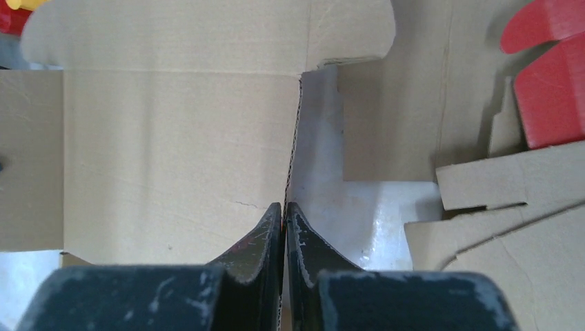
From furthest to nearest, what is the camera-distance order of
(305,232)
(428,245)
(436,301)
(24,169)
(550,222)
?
(24,169) > (428,245) > (550,222) > (305,232) > (436,301)

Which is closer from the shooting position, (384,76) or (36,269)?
(384,76)

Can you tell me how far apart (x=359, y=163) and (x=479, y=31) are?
0.333ft

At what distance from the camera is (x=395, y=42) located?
181 mm

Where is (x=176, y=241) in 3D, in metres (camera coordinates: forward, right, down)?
(0.227, -0.089, 0.057)

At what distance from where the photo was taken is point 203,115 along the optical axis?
20.5cm

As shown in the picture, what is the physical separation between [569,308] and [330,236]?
0.142 meters

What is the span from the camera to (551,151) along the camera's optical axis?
147 mm

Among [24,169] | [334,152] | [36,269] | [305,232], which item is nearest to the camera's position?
[305,232]

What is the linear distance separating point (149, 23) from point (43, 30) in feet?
0.444

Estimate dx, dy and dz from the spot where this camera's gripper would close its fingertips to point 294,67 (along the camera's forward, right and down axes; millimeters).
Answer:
(23, 5, -78)

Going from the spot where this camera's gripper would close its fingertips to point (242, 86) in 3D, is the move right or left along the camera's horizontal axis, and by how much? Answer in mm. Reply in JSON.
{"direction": "left", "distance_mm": 28}

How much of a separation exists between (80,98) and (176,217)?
0.147 meters

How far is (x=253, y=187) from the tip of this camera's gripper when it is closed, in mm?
49

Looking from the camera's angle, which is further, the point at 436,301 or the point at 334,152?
the point at 334,152

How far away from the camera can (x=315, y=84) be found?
22.3 centimetres

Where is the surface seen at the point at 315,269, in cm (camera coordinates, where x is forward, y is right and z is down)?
(7.3, 0.6, 2.5)

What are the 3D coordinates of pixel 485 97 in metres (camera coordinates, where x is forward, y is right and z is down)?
(0.168, 0.110, -0.040)

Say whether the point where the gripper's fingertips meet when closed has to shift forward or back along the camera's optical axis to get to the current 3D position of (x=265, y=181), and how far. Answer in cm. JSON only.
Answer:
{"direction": "forward", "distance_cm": 3.9}

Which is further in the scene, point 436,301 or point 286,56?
point 286,56

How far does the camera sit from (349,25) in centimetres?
15.9

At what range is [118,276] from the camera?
0.033 m

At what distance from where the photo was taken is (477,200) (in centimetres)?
16.6

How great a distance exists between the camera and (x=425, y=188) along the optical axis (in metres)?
0.199

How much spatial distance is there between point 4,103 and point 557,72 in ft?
1.304

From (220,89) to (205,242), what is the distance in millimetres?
108

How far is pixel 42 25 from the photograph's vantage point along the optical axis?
27.0 cm
